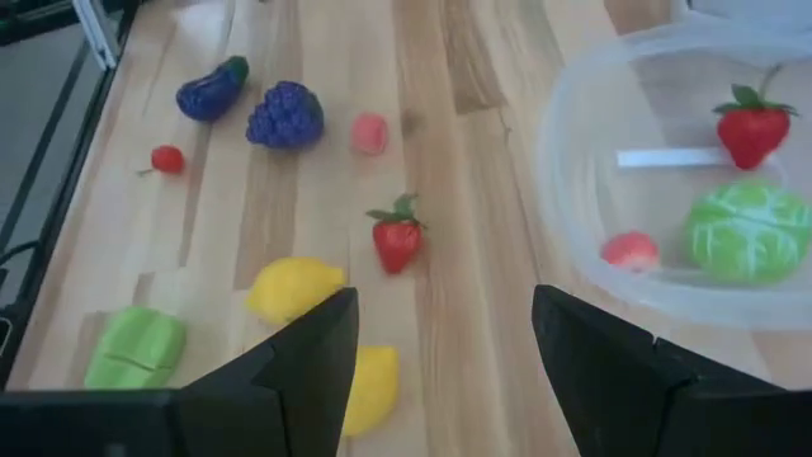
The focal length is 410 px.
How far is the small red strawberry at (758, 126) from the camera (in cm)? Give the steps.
Physical span ≈ 4.2 cm
Opposite edges: (741, 85), (770, 153)
Span in the image = √((770 - 741)² + (153 - 85)²) = 74 px
Distance = focal length · physical span / span in the image = 410 · 4.2 / 74 = 23.3 cm
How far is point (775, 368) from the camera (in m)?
0.204
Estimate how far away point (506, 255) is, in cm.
26.2
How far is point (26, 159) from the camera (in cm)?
42.6
